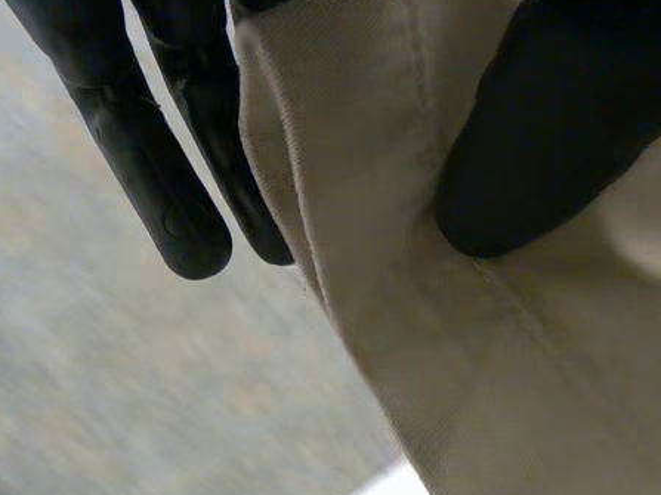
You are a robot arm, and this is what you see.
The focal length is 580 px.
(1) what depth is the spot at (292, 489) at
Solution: 58.3cm
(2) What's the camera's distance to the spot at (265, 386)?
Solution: 56.7cm
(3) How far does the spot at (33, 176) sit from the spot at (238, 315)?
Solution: 22.4cm
